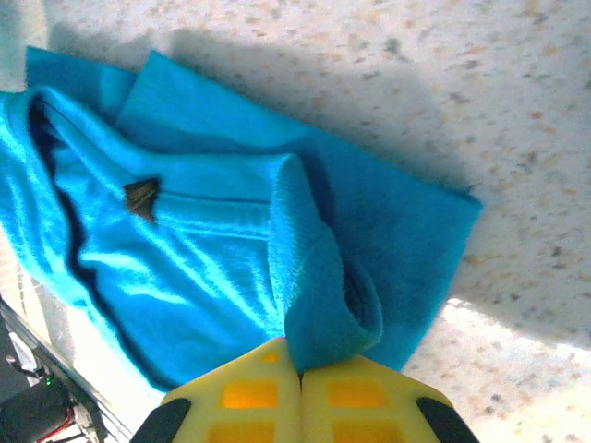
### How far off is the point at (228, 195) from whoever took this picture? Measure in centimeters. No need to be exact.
It's about 11 cm away.

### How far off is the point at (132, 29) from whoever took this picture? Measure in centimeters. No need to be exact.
It's about 15 cm away.

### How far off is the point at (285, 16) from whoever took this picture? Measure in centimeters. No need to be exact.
It's about 11 cm away.

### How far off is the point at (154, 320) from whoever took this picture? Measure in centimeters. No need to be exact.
It's about 15 cm away.

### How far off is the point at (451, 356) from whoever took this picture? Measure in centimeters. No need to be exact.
It's about 11 cm away.

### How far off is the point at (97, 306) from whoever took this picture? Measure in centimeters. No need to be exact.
It's about 18 cm away.

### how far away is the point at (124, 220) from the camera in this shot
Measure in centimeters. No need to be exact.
Its depth is about 15 cm.

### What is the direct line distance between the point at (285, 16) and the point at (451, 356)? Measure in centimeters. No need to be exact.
My estimate is 11 cm.

